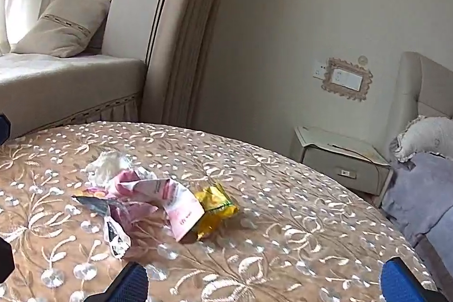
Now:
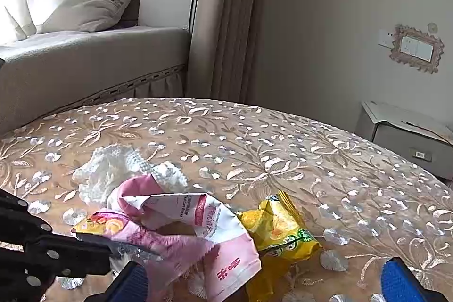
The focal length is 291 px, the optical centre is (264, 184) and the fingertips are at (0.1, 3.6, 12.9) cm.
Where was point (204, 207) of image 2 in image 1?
[168, 186]
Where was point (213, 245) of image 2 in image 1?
[175, 208]
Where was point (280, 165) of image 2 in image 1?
[217, 172]
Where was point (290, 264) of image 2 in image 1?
[220, 219]
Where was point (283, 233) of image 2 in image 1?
[217, 202]
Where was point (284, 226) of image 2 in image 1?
[218, 199]
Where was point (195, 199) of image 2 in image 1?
[164, 181]
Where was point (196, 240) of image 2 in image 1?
[162, 210]
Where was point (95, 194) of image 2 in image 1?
[99, 181]
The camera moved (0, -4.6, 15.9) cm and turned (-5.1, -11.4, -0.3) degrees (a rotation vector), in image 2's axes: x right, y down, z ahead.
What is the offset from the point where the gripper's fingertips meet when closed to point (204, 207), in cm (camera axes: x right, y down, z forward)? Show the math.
Same point in image 1: (168, 186)
Lens distortion: small
With the camera's turn undone = (168, 186) rotated by (5.1, 11.4, 0.3) degrees = (229, 160)
Parallax in y = 160 − 207 = -47 px
Pixels from centre = 160 − 184 = -24 px
Depth = (focal length × move down − pixels from centre × move ahead) / parallax = (291 × (-4.6) − (-24) × 15.9) / (-47) = (-1338.6 − (-381.6)) / (-47) = -957 / (-47) = 20.4 cm
Right of the camera = (x − centre x) × depth / focal length = (204 − 264) × 20.4 / 291 = -4.2 cm
Down from the camera = (y − centre y) × depth / focal length = (207 − 184) × 20.4 / 291 = 1.6 cm
Offset = (right, down, depth) − fingertips = (-4.2, 1.6, 20.4) − (0.1, 3.6, 12.9) = (-4.3, -2.0, 7.5) cm
Would the fingertips close on that exact spot? no
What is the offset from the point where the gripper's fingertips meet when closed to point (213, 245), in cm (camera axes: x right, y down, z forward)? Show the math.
Same point in image 1: (175, 208)
Lens distortion: small
With the camera's turn undone = (175, 208) rotated by (5.1, 11.4, 0.3) degrees = (236, 181)
Parallax in y = 181 − 245 = -64 px
Pixels from centre = 181 − 184 = -3 px
Depth = (focal length × move down − pixels from centre × move ahead) / parallax = (291 × (-4.6) − (-3) × 15.9) / (-64) = (-1338.6 − (-47.7)) / (-64) = -1290.9 / (-64) = 20.2 cm
Right of the camera ≈ -3.6 cm
Down from the camera ≈ 4.4 cm
Offset = (right, down, depth) − fingertips = (-3.6, 4.4, 20.2) − (0.1, 3.6, 12.9) = (-3.7, 0.8, 7.3) cm
Would the fingertips close on that exact spot? no
